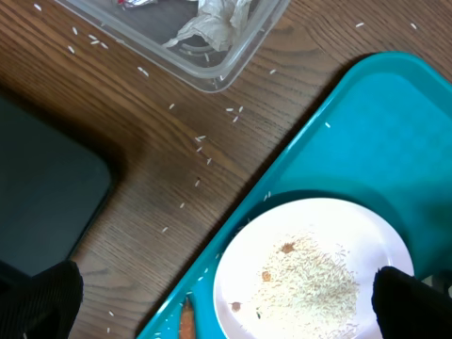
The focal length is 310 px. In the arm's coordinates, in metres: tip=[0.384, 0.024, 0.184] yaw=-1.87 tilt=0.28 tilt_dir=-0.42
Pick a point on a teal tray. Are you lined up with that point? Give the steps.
Teal tray: pixel (407, 155)
Going straight down, the gripper lands at: (220, 169)
Error right in the image: about 0.171 m
Error up in the image: about 0.015 m
Image right, in the arm's axes = (cos(yaw), sin(yaw)) = (cos(-1.87), sin(-1.87)) = (-0.295, -0.956)
Image up, in the arm's axes = (-sin(yaw), cos(yaw)) = (0.956, -0.295)
Move = error right * image right + error up * image up = 0.171 * (-0.295, -0.956) + 0.015 * (0.956, -0.295) = (-0.036, -0.168) m
Goal = tip + move = (0.384, 0.024) + (-0.036, -0.168) = (0.348, -0.144) m
Length of the move = sqrt((-0.036)^2 + (-0.168)^2) = 0.172 m
Lined up (within 0.02 m)? 0.172 >= 0.02, so no
